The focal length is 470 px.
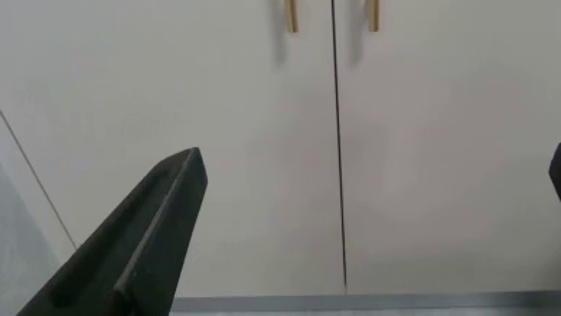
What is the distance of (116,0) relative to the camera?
1.670 ft

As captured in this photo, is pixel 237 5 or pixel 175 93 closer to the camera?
pixel 237 5

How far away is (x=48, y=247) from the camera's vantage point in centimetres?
73.3

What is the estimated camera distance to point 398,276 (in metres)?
0.72

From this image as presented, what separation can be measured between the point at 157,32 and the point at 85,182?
24.8 cm

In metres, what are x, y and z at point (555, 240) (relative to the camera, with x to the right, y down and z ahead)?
(0.404, 0.121, 0.632)

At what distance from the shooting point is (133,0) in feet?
1.66

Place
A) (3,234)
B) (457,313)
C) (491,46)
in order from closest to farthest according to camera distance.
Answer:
(491,46), (3,234), (457,313)

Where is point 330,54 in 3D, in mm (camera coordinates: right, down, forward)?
(55, -112, 513)

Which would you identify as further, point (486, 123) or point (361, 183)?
point (361, 183)

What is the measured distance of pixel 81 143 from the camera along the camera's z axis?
0.62m

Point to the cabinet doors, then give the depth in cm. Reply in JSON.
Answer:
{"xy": [465, 104], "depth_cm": 52.7}

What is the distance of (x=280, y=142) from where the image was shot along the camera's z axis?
0.59 m

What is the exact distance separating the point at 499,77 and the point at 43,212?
2.067 ft

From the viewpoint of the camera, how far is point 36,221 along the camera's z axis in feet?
2.32

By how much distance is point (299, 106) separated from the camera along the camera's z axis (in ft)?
1.82

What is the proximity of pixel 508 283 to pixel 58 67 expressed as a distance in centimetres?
69.4

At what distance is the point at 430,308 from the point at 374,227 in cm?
27.9
